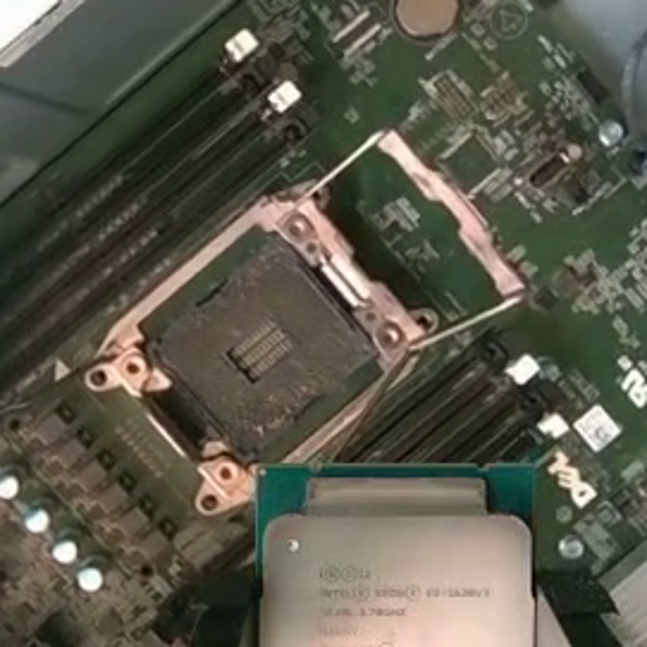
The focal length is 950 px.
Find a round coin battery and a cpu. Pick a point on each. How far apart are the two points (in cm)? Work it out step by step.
Round coin battery: at (423, 1), depth ≈ 30.5 cm
Cpu: at (399, 626), depth ≈ 14.4 cm
Difference across the image ≈ 13.8 cm
Depth difference = 30.5 - 14.4 = 16.1 cm
Total distance = sqrt(difference across the image^2 + depth difference^2) = sqrt(13.8^2 + 16.1^2) = 21.2 cm
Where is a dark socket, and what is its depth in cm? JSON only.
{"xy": [242, 354], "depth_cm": 31.5}
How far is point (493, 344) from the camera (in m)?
0.307
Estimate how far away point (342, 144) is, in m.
0.314
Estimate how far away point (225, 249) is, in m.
0.313
